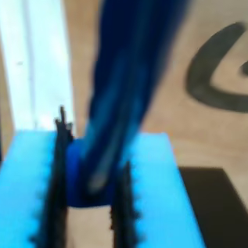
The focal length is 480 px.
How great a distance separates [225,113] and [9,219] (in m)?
0.21

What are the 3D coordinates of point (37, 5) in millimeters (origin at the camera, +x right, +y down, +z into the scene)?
(-48, -66, 268)

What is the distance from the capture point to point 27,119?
30.9cm

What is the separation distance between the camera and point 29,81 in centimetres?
29.5

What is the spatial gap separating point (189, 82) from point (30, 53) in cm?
9.6

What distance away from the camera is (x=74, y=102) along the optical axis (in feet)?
0.96

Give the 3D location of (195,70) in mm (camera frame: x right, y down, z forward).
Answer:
(38, -29, 262)

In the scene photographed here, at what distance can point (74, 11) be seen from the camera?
264mm

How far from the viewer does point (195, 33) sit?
0.828 feet

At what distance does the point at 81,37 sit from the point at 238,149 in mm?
110

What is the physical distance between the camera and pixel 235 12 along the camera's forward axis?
0.24 m

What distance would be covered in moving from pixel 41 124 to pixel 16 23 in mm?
65

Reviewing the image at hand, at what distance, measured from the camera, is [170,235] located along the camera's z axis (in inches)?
2.90

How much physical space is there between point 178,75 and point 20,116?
4.27 inches

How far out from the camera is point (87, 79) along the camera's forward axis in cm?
28.2

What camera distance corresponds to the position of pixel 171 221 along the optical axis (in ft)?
0.25

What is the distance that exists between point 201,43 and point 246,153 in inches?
2.75

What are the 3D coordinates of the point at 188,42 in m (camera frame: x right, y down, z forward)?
(0.034, -0.043, 0.256)
